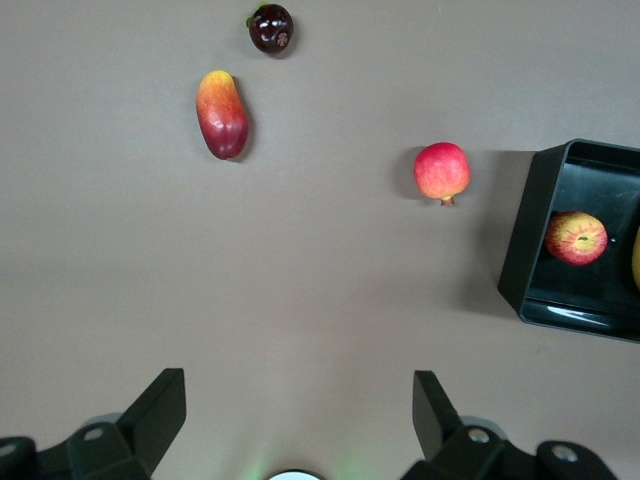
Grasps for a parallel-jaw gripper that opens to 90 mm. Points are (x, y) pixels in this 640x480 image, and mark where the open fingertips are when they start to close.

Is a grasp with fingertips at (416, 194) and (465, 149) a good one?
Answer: Yes

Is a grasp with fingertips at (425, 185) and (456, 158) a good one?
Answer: No

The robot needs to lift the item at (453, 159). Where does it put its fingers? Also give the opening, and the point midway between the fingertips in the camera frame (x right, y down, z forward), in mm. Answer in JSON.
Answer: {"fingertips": [[437, 205], [444, 140]], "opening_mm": 90, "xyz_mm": [164, -99, 539]}

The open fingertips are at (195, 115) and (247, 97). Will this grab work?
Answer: Yes

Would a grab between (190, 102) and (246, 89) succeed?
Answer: Yes

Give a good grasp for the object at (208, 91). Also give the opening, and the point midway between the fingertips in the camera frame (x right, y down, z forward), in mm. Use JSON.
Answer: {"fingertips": [[196, 123], [252, 109]], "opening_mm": 85, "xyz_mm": [-143, -184, 559]}

